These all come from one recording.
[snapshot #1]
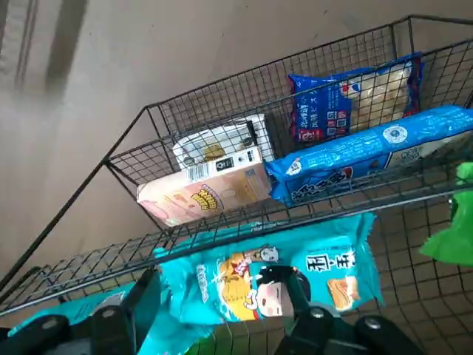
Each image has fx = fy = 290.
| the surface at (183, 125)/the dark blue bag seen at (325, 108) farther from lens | The surface at (183, 125). |
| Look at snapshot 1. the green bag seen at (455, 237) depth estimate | 14.0 cm. |
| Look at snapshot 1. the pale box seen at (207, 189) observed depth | 33.4 cm. |
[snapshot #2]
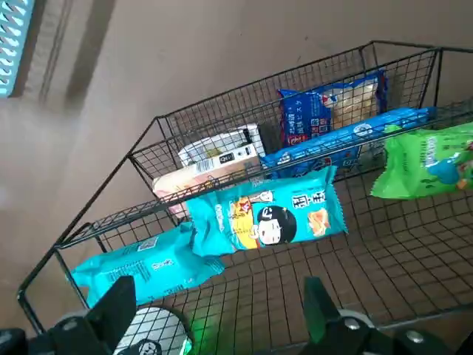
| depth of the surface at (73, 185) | 62.5 cm. |
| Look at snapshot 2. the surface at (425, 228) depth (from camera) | 59.3 cm. |
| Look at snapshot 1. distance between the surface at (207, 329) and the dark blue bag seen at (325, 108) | 34.5 cm. |
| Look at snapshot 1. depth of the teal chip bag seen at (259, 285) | 15.3 cm. |
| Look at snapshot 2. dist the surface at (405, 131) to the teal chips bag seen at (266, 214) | 10.8 cm. |
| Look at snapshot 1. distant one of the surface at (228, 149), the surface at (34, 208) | The surface at (34, 208). |
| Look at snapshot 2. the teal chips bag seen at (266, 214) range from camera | 21.5 cm. |
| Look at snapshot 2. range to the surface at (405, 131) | 18.3 cm. |
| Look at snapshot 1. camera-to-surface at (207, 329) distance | 18.5 cm. |
